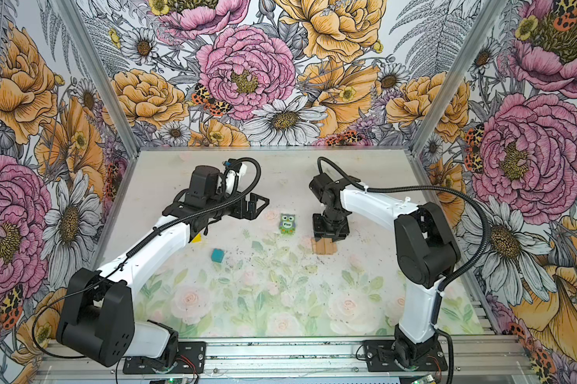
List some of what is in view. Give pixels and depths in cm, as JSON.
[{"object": "teal small cube", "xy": [217, 254], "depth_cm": 94.1}, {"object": "green owl number toy", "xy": [286, 223], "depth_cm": 99.6}]
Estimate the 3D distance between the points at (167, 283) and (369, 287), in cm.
60.2
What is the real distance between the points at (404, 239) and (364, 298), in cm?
41.1
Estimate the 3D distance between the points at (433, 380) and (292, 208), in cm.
59.8
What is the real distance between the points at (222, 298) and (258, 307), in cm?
10.9
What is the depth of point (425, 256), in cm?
51.6
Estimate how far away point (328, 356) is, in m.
0.770
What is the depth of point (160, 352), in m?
0.631
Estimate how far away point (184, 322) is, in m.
0.812
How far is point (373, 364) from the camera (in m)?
0.744
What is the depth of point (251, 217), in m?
0.735
